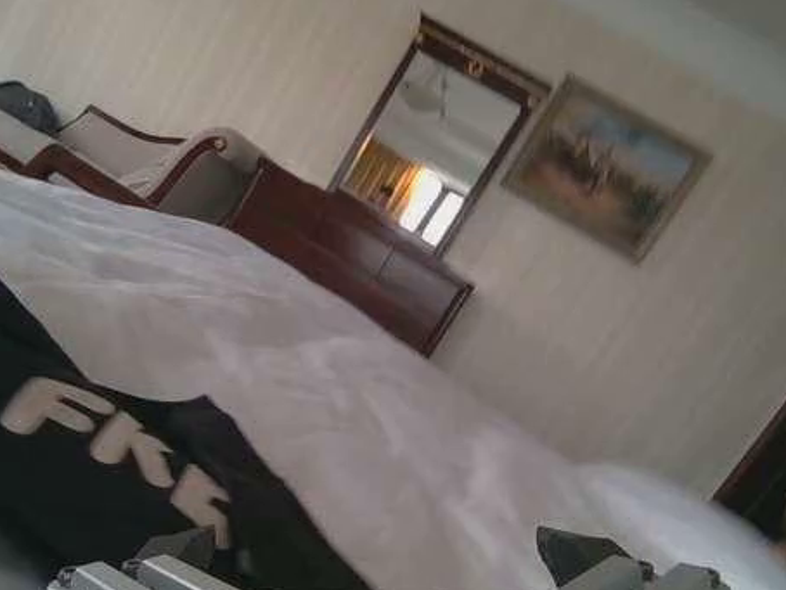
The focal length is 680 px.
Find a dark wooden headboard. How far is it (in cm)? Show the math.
Position in the image: (321, 230)
Edge pixels: (251, 186), (452, 317)
Apparent size = sqrt((452 - 251)^2 + (317 - 186)^2) = 240 px
True size: about 112.2 cm
Distance = focal length * true size / apparent size = 680 * 112.2 / 240 = 317.9 cm
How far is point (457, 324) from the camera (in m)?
3.512
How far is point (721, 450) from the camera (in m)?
3.336
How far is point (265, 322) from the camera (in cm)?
87.8
